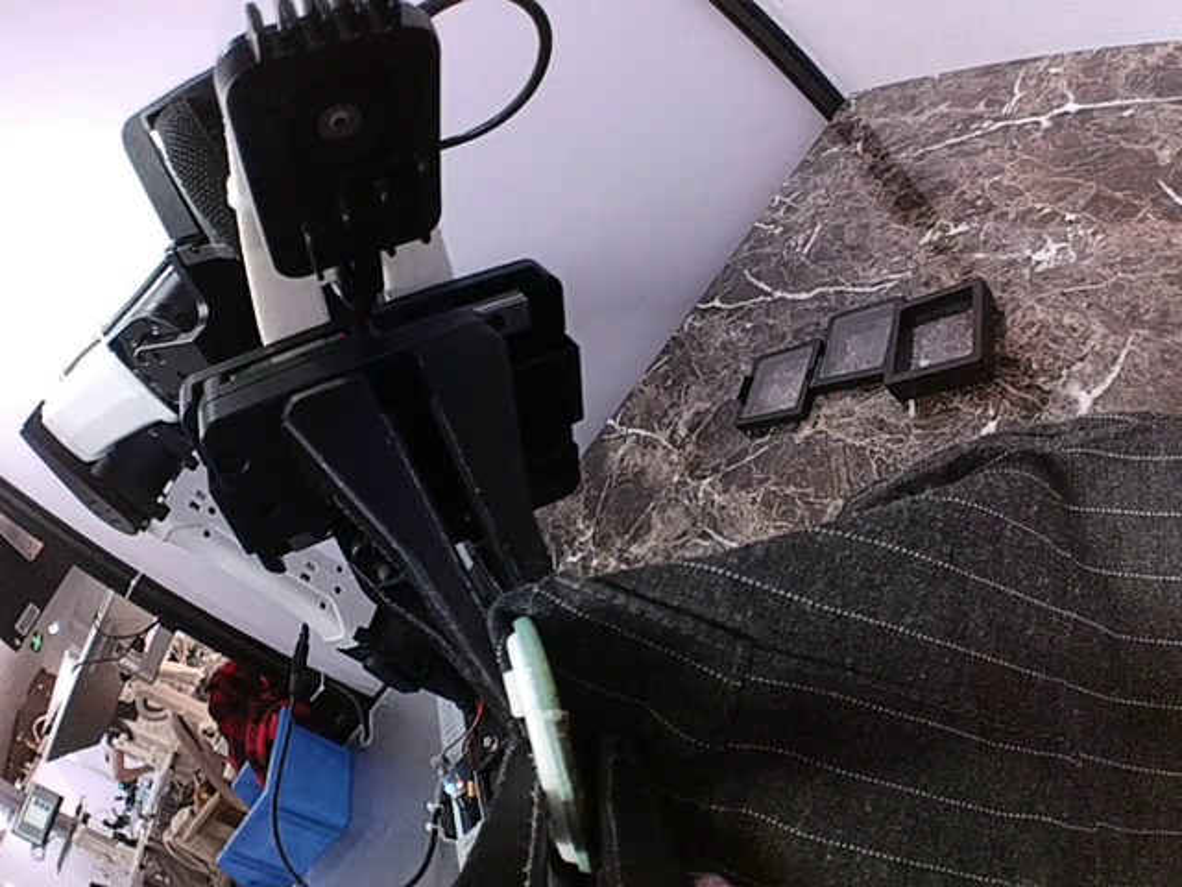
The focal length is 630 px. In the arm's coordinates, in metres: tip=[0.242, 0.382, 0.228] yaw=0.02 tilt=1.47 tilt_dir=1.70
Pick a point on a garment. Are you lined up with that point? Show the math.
Garment: pixel (883, 675)
Spot straight below the gripper: (975, 879)
Offset right in the picture ≈ 0.044 m, after correcting for the viewing angle (in raw pixels, the point is left of the landing spot)
Offset up in the picture ≈ 0.004 m
Picture right, in the arm's axes = (cos(yaw), sin(yaw)) = (cos(0.02), sin(0.02)) = (1.000, 0.020)
Picture up, in the arm's axes = (-sin(yaw), cos(yaw)) = (-0.020, 1.000)
Move = offset right × picture right + offset up × picture up = 0.044 × (1.000, 0.020) + 0.004 × (-0.020, 1.000) = (0.044, 0.005) m
New position = tip + move = (0.242, 0.382) + (0.044, 0.005) = (0.286, 0.387) m
Length of the move = √(0.044² + 0.005²) = 0.044 m
Lined up (within 0.02 m)? 0.044 ≥ 0.02, so no
